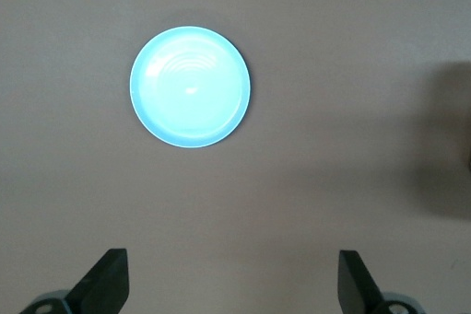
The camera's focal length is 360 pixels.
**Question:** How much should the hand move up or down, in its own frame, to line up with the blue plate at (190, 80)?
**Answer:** 4.5 in up

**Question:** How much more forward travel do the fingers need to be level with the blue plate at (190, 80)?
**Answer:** 15.9 in

